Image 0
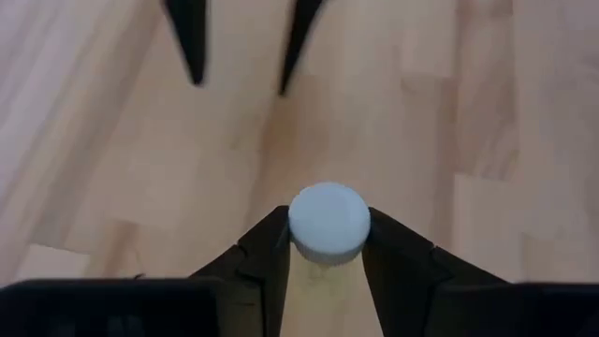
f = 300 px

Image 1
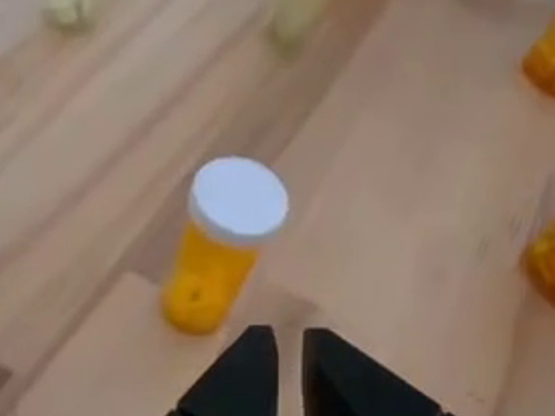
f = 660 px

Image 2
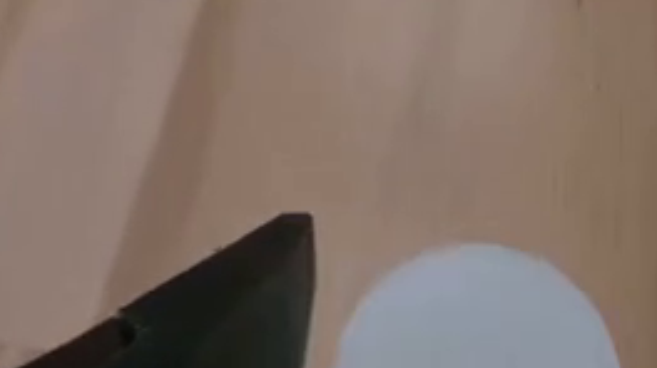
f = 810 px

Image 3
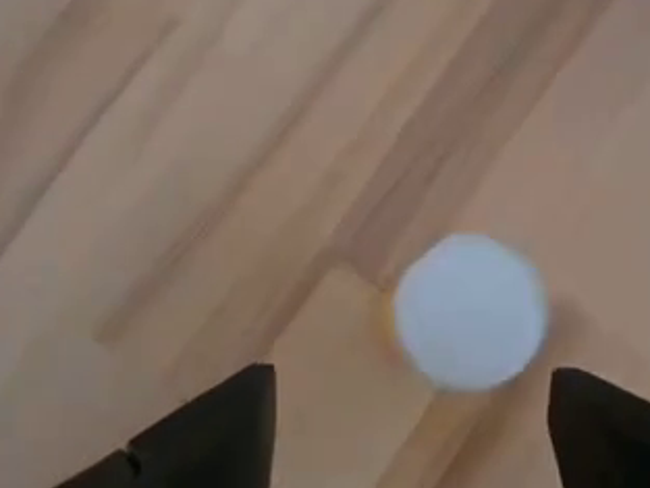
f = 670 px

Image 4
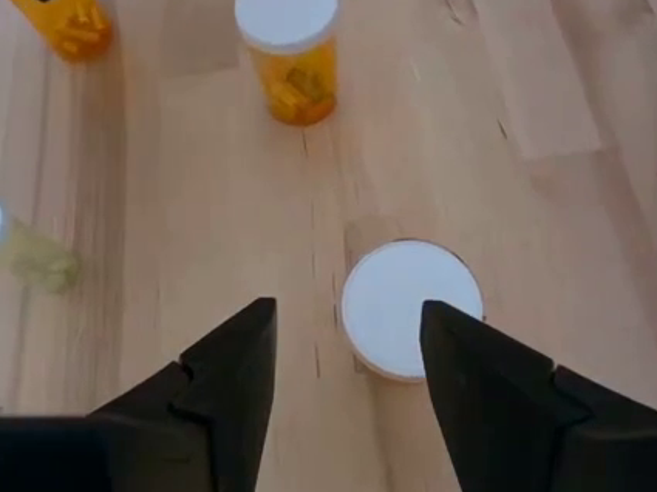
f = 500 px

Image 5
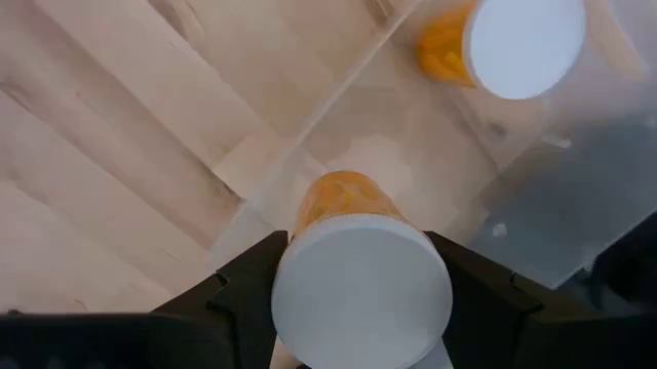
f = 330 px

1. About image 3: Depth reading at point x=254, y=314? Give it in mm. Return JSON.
{"result_mm": 174}
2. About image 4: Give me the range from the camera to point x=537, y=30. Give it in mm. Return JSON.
{"result_mm": 278}
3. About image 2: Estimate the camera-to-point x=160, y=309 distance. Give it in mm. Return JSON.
{"result_mm": 80}
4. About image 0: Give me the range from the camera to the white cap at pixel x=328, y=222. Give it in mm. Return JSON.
{"result_mm": 95}
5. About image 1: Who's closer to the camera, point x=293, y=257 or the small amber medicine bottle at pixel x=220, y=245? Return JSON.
{"result": "small amber medicine bottle at pixel x=220, y=245"}
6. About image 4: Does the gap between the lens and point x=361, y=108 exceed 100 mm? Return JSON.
{"result": true}
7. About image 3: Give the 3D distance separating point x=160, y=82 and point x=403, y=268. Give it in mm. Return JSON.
{"result_mm": 80}
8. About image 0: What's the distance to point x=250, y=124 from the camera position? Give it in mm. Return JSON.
{"result_mm": 226}
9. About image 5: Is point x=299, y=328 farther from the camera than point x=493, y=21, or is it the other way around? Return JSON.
{"result": "point x=493, y=21"}
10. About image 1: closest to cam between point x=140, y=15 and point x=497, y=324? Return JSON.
{"result": "point x=497, y=324"}
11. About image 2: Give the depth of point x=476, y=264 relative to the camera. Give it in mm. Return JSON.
{"result_mm": 133}
